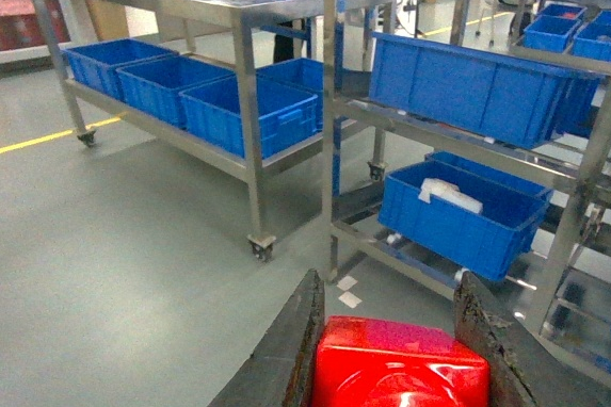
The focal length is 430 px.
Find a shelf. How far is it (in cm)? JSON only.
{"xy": [328, 83], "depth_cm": 114.9}
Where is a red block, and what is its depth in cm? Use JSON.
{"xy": [400, 376], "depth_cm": 7.4}
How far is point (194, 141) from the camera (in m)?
1.608
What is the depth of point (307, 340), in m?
0.074
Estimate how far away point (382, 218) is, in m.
1.372
